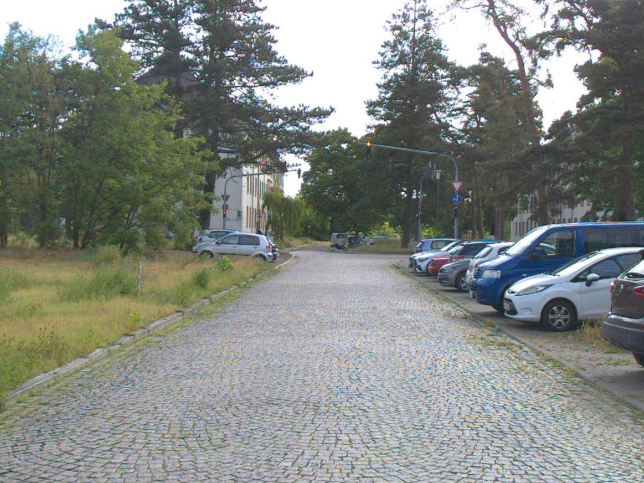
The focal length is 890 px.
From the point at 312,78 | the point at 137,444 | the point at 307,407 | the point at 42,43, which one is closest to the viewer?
the point at 137,444

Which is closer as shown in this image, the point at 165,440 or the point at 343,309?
the point at 165,440

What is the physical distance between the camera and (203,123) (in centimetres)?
5840

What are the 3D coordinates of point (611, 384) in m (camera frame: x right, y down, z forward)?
(3.36, 1.58, 10.27)

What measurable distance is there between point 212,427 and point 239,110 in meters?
55.0

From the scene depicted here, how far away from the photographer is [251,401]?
8.51 m

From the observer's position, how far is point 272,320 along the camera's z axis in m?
16.8

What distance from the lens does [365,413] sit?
797 centimetres

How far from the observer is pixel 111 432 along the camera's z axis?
7.21 meters

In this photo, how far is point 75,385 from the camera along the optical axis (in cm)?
983

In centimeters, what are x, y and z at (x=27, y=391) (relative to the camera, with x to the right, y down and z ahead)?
(-292, 142, 899)

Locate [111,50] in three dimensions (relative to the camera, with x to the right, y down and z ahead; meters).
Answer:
(-9.19, -7.96, 39.37)

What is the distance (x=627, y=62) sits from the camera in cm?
4275

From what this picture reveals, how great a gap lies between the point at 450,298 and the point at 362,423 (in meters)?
17.9

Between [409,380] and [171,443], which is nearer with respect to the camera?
[171,443]

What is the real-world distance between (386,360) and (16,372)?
450cm

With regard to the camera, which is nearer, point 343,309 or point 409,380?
point 409,380

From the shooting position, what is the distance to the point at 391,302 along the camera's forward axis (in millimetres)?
21921

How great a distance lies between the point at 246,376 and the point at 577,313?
8.47m

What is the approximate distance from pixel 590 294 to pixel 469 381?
7.13m

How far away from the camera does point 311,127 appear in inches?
2480

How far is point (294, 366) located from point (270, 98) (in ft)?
181

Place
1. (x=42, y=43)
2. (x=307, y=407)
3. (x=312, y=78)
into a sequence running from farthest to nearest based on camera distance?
1. (x=312, y=78)
2. (x=42, y=43)
3. (x=307, y=407)
